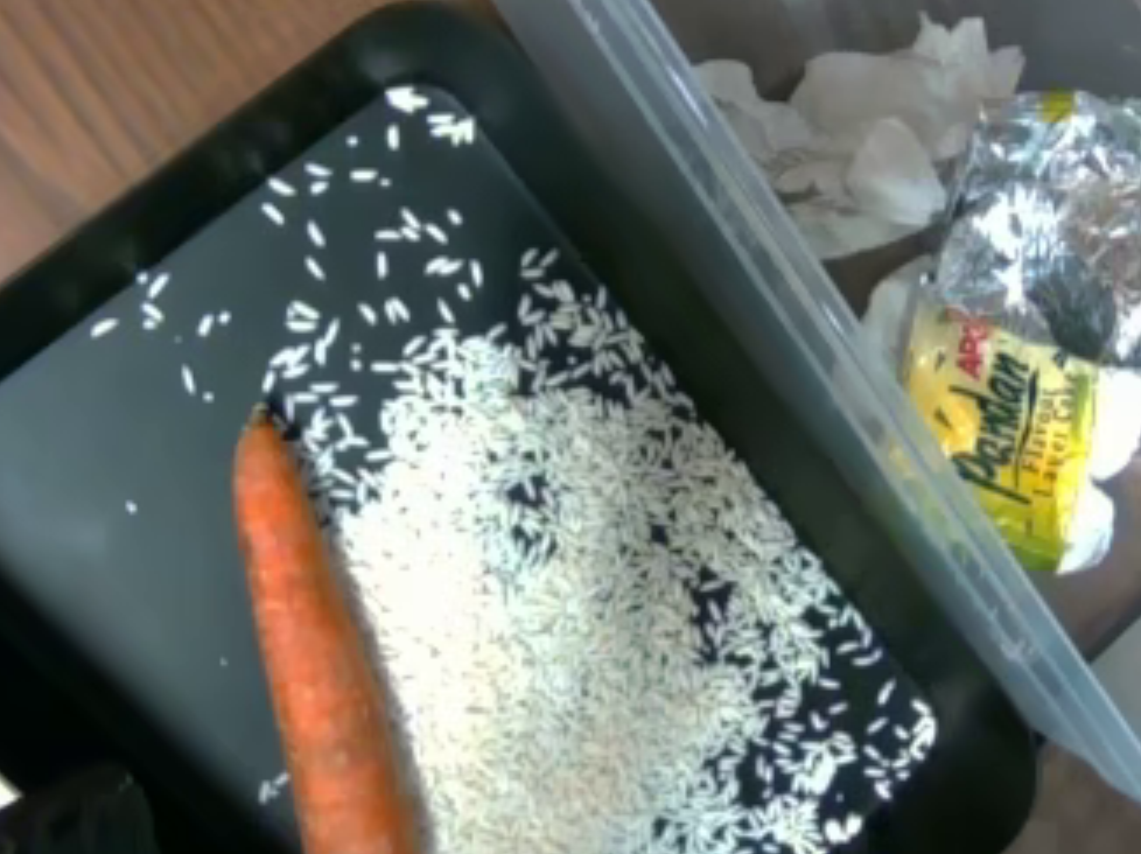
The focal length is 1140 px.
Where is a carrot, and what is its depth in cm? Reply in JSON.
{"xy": [327, 694], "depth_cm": 27.2}
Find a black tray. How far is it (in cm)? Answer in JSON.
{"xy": [29, 663], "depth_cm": 27.4}
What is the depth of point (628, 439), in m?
0.31
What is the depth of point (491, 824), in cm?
30.8
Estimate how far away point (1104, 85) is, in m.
0.31
